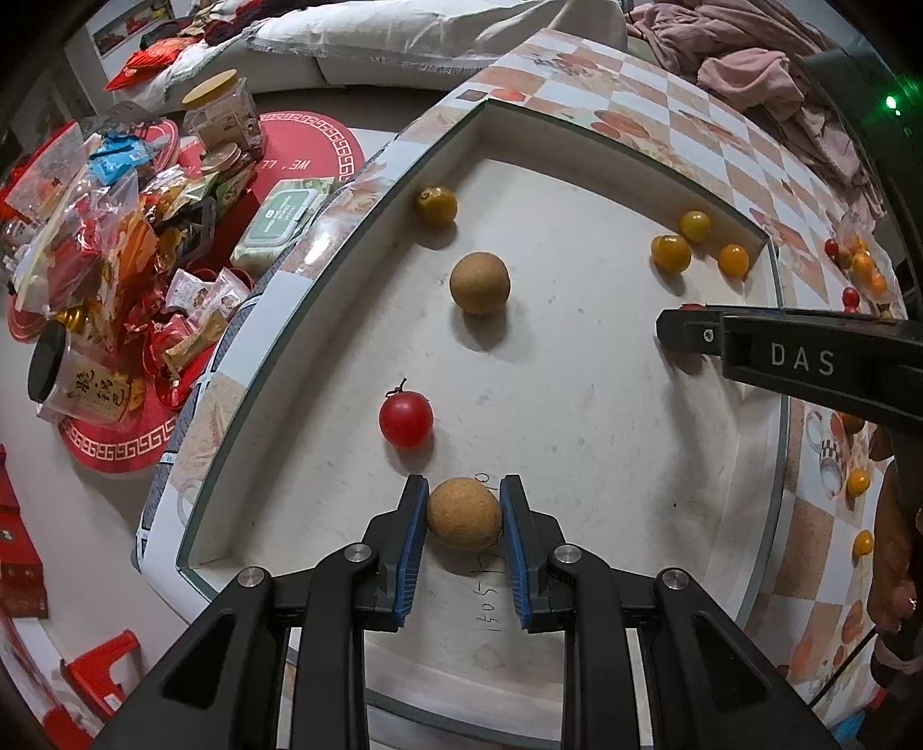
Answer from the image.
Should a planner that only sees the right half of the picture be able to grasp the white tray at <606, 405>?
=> yes
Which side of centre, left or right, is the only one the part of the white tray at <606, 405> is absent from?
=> left
